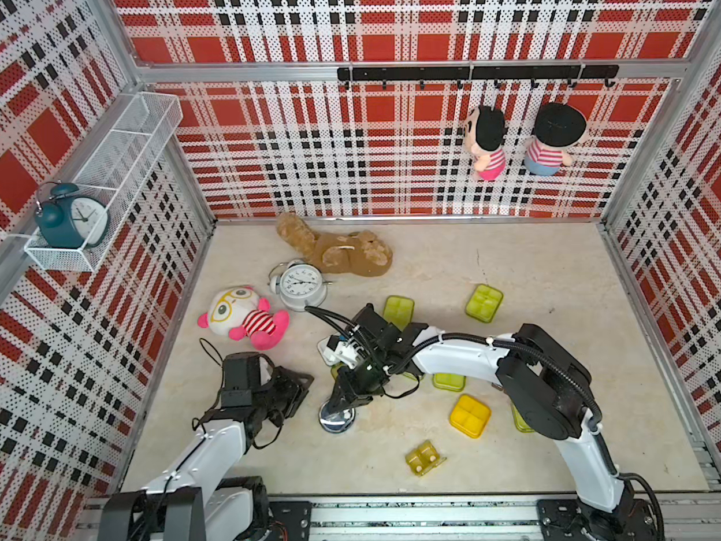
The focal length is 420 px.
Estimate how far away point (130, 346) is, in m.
0.92
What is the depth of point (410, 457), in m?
0.83
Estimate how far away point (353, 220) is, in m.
1.30
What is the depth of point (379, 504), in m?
0.78
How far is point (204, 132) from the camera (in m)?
1.05
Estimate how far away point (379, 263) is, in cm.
102.2
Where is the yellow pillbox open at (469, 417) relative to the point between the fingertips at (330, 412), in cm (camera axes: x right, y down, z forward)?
28.1, 1.8, 2.5
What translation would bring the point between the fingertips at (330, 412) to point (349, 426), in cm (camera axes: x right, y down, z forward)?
3.6, 3.2, 1.0
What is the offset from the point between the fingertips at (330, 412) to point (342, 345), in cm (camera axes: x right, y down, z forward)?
2.2, -13.1, 0.6
